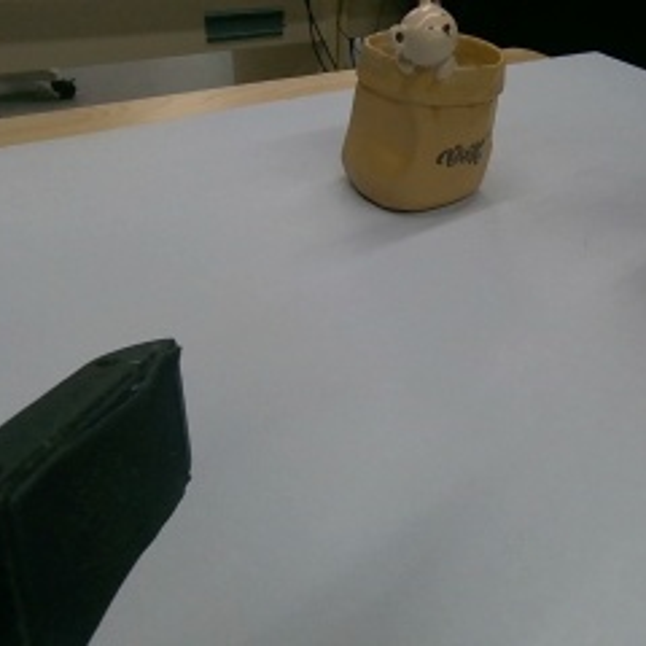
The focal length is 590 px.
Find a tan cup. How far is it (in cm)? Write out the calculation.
Location: (418, 133)
Edges: (355, 109), (490, 133)
Apparent size = sqrt((490 - 355)^2 + (133 - 109)^2) = 137 px
Physical size ≈ 7.3 cm
Depth = focal length * physical size / apparent size = 590 * 7.3 / 137 = 31.4 cm
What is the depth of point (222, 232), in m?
0.289
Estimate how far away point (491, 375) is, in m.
0.232
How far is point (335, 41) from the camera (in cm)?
161.6
